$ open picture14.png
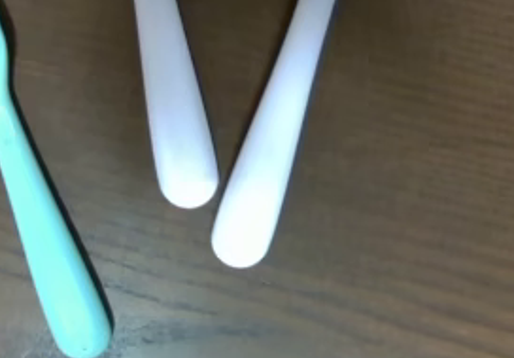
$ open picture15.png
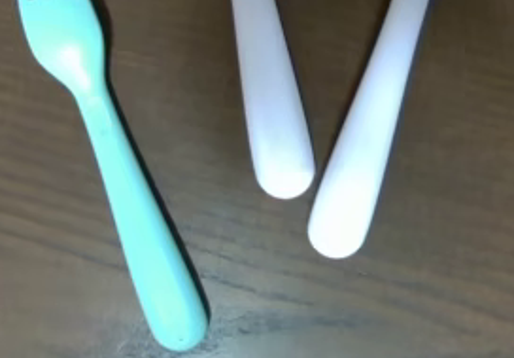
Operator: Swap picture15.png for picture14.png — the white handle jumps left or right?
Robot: left
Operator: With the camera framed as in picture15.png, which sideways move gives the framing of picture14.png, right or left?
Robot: right
